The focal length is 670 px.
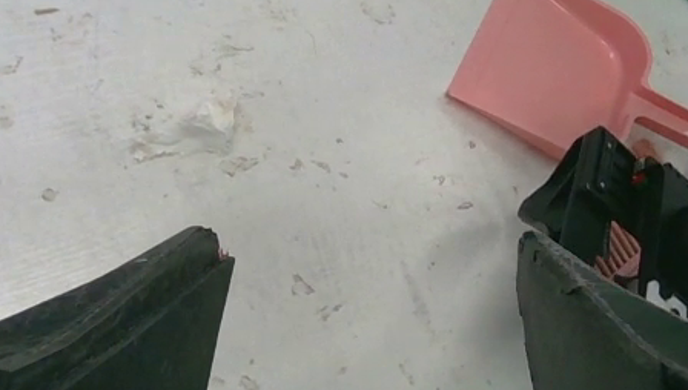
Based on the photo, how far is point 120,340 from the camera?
0.319 feet

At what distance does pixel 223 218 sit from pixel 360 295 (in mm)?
90

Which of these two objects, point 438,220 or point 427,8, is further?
point 427,8

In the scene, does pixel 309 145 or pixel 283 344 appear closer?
pixel 283 344

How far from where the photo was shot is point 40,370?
0.254 feet

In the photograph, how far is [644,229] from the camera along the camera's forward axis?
31.9 cm

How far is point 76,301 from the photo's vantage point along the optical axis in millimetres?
101

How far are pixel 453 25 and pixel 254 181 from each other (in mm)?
192

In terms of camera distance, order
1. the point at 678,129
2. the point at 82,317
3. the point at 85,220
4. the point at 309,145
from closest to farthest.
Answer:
the point at 82,317
the point at 85,220
the point at 309,145
the point at 678,129

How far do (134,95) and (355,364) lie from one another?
0.651 ft

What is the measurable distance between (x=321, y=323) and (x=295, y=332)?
1.6cm

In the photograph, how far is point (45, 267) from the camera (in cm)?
34.8

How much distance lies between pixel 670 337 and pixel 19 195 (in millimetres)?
342

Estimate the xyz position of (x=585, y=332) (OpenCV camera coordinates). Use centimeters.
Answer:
(3.4, 1.9, 9.3)

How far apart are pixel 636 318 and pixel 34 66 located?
14.38 inches

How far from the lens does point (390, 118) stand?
43.5cm

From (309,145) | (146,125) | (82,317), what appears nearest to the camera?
(82,317)

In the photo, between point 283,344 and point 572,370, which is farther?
point 283,344

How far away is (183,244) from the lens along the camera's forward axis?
129 millimetres

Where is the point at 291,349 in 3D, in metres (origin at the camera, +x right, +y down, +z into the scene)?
(-0.028, 0.085, 0.372)

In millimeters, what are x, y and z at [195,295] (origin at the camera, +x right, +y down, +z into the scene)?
(-28, 19, 131)

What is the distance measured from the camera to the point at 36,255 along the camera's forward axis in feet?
1.143

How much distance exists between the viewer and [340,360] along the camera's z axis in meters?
0.379
